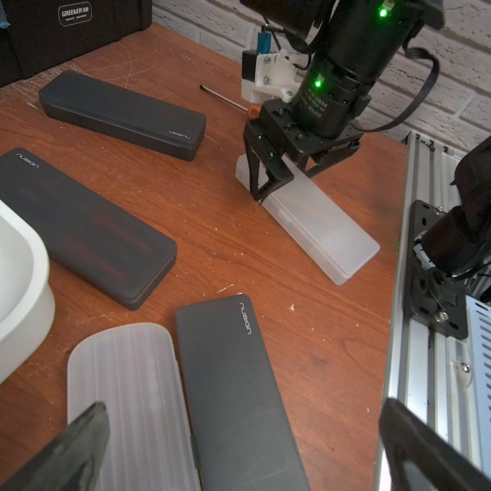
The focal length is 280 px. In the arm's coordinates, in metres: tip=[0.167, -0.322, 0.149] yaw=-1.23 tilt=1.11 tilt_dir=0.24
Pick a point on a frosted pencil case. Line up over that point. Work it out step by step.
Frosted pencil case: at (323, 230)
Going straight down, the gripper lands at: (212, 438)
Gap right in the picture ~ 0.116 m
Gap up in the picture ~ 0.196 m
Picture right, in the arm's axes = (cos(yaw), sin(yaw)) = (cos(-1.23), sin(-1.23)) = (0.334, -0.942)
Picture up, in the arm's axes = (-sin(yaw), cos(yaw)) = (0.942, 0.334)
Move = gap right * picture right + gap up * picture up = 0.116 * (0.334, -0.942) + 0.196 * (0.942, 0.334) = (0.223, -0.044) m
Target = tip + move = (0.167, -0.322) + (0.223, -0.044) = (0.390, -0.366) m
Distance to move = sqrt(0.223**2 + (-0.044)**2) = 0.227 m
Lined up before the move (within 0.02 m)? 0.227 >= 0.02, so no
